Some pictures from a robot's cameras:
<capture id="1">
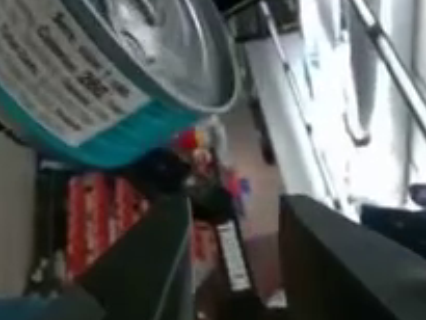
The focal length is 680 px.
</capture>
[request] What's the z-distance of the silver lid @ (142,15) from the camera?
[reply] About 0.16 m.
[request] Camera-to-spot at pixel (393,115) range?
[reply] That's 4.70 m.
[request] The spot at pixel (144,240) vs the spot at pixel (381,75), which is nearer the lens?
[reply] The spot at pixel (144,240) is nearer the lens.
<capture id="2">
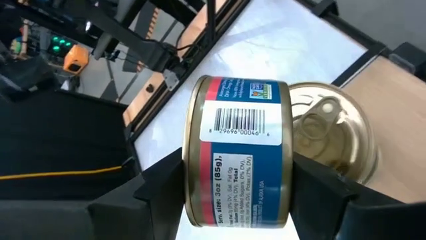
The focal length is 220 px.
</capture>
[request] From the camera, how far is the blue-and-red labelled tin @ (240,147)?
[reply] Close to 0.09 m.
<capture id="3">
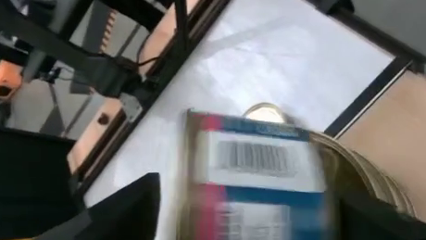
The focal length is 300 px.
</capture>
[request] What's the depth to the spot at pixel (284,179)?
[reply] Somewhere near 0.09 m.
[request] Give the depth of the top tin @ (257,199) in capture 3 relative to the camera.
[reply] Roughly 0.08 m.
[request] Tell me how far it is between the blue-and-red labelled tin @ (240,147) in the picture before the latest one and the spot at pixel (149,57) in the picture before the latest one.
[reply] Close to 0.61 m.
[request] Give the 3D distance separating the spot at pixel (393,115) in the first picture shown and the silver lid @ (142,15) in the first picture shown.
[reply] My estimate is 4.71 m.
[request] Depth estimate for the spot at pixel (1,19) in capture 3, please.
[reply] The depth is 0.54 m.
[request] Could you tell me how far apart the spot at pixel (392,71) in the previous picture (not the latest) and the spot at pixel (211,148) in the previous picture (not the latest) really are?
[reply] It's about 0.28 m.
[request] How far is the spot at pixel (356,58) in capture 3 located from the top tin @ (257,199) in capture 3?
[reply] The distance is about 0.44 m.
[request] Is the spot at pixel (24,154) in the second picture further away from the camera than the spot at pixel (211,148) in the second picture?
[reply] yes
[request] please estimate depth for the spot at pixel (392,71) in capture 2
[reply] About 0.25 m from the camera.
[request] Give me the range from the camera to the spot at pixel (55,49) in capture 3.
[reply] About 0.58 m from the camera.
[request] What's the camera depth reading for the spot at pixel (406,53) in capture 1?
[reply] The depth is 4.59 m.
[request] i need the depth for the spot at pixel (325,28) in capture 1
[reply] Somewhere near 4.82 m.
